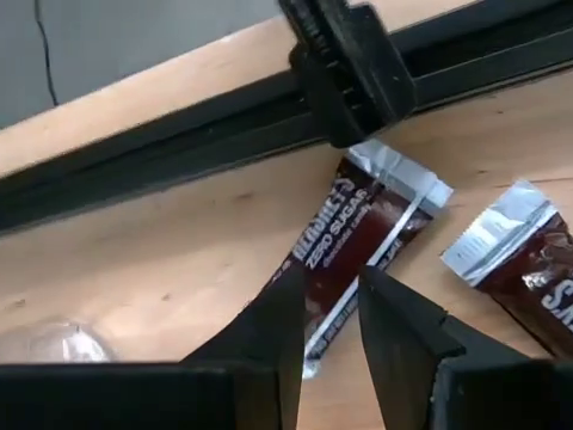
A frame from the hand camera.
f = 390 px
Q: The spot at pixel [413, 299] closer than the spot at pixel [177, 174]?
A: yes
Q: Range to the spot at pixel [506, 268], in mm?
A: 101
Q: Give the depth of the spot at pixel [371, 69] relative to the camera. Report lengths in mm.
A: 89
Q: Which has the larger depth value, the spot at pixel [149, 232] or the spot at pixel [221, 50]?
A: spot at pixel [149, 232]
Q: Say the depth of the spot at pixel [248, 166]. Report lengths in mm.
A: 133
